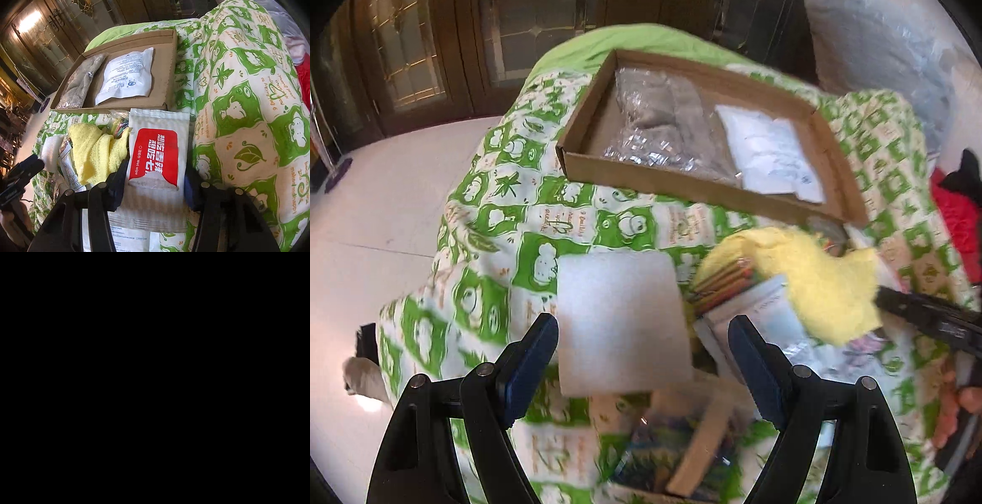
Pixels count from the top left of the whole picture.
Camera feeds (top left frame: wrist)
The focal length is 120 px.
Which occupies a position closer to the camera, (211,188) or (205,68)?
(211,188)

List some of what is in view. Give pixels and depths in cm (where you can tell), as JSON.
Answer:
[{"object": "yellow towel", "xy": [93, 153], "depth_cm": 12.7}, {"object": "cardboard box", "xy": [168, 77]}, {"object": "grey foil bag", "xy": [79, 85], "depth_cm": 22.2}, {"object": "white pouch", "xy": [126, 77], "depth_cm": 18.9}, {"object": "red-and-white wet wipe pack", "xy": [158, 155], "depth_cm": 10.2}]

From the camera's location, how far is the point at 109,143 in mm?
133

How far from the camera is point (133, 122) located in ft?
0.41

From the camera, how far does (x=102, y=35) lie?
297mm

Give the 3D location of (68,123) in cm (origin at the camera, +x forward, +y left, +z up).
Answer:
(21.9, 19.1, 1.8)

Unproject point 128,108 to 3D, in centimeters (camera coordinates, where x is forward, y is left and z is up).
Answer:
(14.9, 3.3, 3.0)

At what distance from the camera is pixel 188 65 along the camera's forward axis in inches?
7.83

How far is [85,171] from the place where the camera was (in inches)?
4.52

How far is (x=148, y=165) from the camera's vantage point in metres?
0.10

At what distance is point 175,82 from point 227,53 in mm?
117

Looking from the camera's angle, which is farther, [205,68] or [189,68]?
[189,68]

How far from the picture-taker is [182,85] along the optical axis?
7.39 inches

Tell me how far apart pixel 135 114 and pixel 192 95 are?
0.10 m

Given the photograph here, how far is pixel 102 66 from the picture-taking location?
25.1 centimetres

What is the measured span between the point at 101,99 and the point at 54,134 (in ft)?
0.52

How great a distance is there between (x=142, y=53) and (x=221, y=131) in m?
0.22

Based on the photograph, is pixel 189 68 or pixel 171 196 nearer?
pixel 171 196
